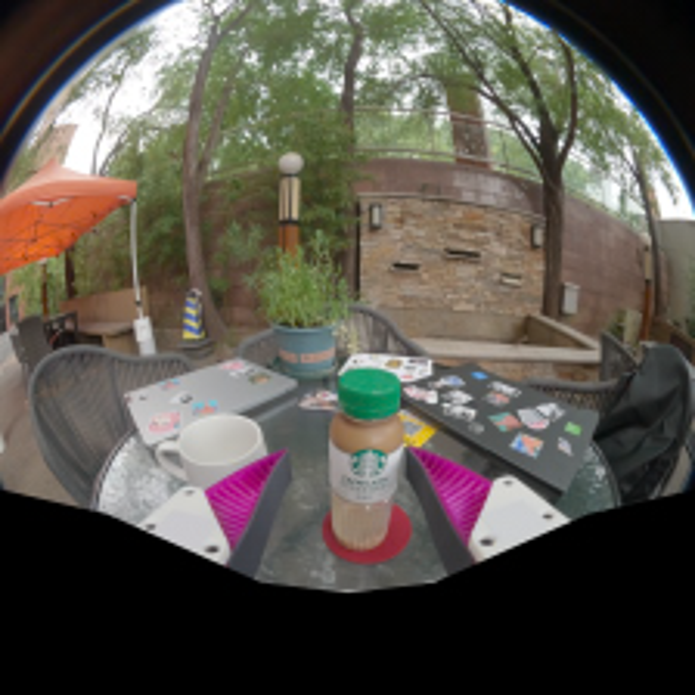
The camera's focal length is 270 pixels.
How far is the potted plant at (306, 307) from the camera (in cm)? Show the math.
True span ~ 27.3 cm
Endpoints: (286, 251), (330, 370)
Span in pixels = sqrt((330 - 286)**2 + (370 - 251)**2) = 127 px
Distance from the camera = focal length * true span / span in pixels = 270 * 27.3 / 127 = 58.0 cm
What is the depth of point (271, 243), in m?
3.117
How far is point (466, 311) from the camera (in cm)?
321.5
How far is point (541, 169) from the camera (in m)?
2.227
